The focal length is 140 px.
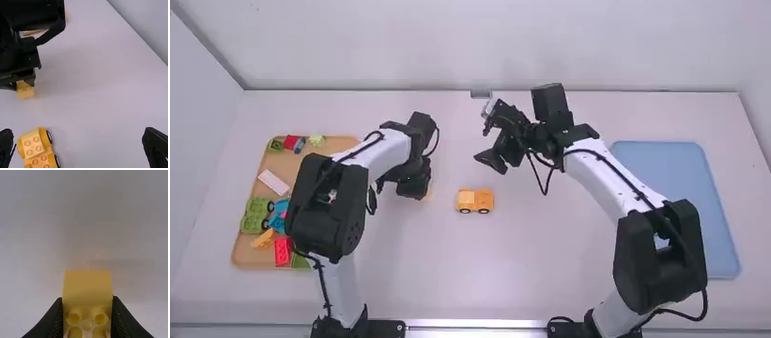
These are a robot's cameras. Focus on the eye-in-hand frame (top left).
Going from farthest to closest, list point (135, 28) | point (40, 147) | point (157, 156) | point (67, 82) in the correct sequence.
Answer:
point (135, 28) > point (67, 82) > point (40, 147) > point (157, 156)

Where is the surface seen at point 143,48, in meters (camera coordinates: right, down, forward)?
(0.174, -0.104, 0.410)

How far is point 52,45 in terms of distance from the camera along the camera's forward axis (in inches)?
15.61

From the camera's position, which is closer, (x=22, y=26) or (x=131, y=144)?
(x=22, y=26)

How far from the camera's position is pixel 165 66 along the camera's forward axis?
0.382m

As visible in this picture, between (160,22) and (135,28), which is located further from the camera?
(135,28)

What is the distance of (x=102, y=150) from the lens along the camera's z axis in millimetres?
269

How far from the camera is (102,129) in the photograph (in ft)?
0.949

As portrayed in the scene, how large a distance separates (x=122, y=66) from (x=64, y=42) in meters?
0.182

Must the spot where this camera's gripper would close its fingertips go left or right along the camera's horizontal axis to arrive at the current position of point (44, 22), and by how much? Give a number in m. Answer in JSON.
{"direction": "left", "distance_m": 0.038}

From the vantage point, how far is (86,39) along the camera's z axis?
16.34 inches

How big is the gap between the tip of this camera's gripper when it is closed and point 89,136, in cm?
20.0

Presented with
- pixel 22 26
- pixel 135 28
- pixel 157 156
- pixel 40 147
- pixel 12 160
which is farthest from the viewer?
pixel 135 28

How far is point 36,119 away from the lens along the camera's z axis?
292 millimetres

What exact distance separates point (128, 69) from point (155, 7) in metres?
0.187

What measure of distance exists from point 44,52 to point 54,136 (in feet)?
0.746

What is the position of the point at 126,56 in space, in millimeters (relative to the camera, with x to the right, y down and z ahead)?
(119, -78, 391)

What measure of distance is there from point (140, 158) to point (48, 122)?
197 mm

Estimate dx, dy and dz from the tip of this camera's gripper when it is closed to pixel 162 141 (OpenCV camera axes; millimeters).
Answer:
(46, -5, -19)

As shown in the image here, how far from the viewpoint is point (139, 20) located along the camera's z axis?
449 millimetres

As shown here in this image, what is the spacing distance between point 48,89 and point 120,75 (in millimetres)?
186

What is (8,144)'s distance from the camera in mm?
86

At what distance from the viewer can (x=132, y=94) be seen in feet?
1.091

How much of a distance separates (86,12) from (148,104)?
363mm

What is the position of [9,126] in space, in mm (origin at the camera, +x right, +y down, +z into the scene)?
(-159, 91, 282)

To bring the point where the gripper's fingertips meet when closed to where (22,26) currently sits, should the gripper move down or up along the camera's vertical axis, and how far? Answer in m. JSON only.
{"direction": "up", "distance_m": 0.095}
